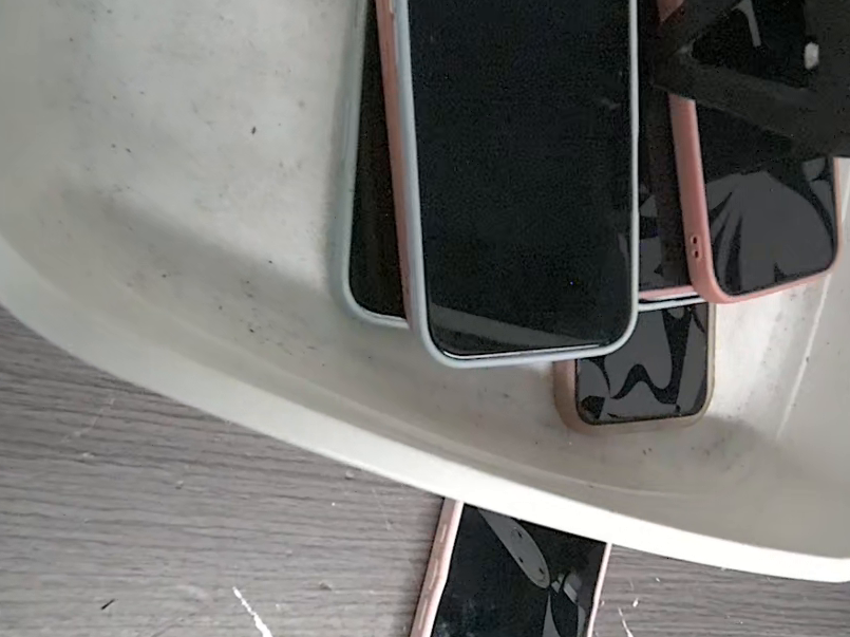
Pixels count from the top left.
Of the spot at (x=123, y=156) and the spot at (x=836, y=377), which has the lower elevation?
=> The spot at (x=123, y=156).
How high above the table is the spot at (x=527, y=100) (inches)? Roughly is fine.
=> Approximately 2 inches.
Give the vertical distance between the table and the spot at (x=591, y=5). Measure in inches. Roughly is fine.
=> Approximately 2 inches.
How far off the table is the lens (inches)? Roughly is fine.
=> Approximately 9 inches.
